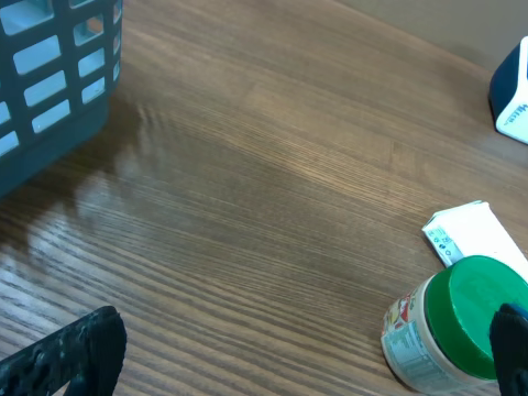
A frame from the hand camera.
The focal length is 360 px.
The gripper must shift which way to line up with the grey basket near (39, 45), left or right? Reply in plain English.
Left, that's it.
How much more forward travel do the fingers need to be level with the grey basket near (39, 45) (inches)? A rough figure will do. Reply in plain English.
About 5 inches.
Check the wrist cam and decide if the hand goes up or down to aim at the grey basket near (39, 45). Reply in plain English.
Direction: up.
